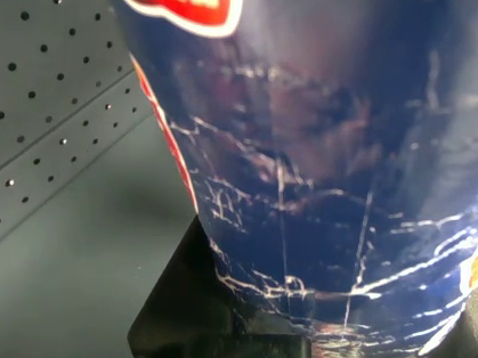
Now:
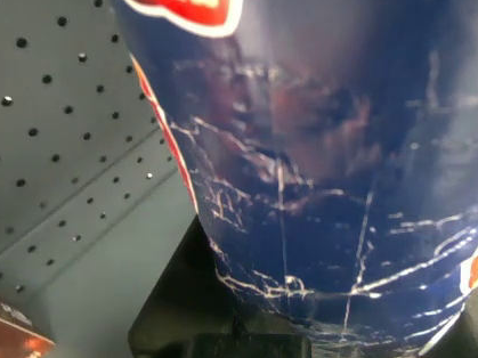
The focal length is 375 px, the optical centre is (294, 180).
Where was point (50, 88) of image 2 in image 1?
out of view
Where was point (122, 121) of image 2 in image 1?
[10, 120]
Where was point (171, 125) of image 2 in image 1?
on the gripper
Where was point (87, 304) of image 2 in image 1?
out of view
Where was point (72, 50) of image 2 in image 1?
out of view
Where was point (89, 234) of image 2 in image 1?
out of view
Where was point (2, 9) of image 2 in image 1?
out of view
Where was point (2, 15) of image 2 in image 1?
out of view
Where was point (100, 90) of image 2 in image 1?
out of view
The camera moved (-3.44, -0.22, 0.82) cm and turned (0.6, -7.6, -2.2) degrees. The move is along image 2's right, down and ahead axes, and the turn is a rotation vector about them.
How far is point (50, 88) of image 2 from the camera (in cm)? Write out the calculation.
Match in image 1: out of view, so can't triangulate
Depth ≈ 22.7 cm
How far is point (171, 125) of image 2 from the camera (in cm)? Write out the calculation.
Match in image 1: it moves with the camera, so can't triangulate
Depth ≈ 5.5 cm
